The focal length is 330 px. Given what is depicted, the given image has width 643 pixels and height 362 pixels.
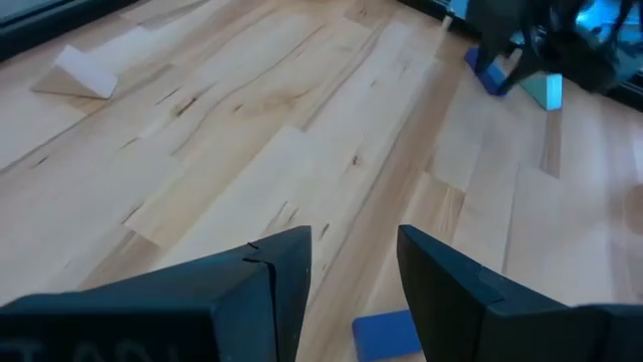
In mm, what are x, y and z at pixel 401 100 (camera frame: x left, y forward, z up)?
(-84, 356, 92)

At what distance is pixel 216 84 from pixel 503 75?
34.3 cm

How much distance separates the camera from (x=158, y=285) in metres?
0.054

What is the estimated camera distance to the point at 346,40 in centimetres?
40.0

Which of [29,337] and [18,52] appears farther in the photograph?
[18,52]

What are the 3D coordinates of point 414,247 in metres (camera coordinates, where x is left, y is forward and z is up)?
(-0.024, 0.088, -0.017)

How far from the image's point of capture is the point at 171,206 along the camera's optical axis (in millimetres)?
233

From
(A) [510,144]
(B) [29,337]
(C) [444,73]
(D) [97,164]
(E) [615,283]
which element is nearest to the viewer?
(B) [29,337]

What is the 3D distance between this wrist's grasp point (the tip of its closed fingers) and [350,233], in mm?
142

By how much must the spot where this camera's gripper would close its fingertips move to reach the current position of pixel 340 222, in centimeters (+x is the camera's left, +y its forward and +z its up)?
(-0.2, 14.5, -1.1)

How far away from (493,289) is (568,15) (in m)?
0.320

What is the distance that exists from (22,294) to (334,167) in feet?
0.723

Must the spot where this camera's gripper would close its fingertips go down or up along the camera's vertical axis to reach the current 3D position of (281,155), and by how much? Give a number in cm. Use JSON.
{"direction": "up", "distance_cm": 4.4}

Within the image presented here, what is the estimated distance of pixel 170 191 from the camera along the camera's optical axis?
0.239 m

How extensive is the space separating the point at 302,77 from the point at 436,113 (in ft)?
0.491

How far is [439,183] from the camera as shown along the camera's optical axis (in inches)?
11.72

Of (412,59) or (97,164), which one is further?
(412,59)

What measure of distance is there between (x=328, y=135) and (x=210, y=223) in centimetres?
13.3

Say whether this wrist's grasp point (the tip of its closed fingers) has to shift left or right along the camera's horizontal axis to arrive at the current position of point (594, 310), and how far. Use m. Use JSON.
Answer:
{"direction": "right", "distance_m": 0.020}

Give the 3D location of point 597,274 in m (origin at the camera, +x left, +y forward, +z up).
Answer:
(-0.233, 0.275, -0.077)

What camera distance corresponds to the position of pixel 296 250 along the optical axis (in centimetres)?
8.6

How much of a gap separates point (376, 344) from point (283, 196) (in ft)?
0.405

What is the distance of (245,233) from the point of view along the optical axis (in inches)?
9.18

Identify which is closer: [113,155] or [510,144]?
[113,155]

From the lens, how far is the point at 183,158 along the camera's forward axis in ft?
0.847

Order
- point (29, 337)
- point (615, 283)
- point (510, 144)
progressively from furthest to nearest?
point (510, 144), point (615, 283), point (29, 337)

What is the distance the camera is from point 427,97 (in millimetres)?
368
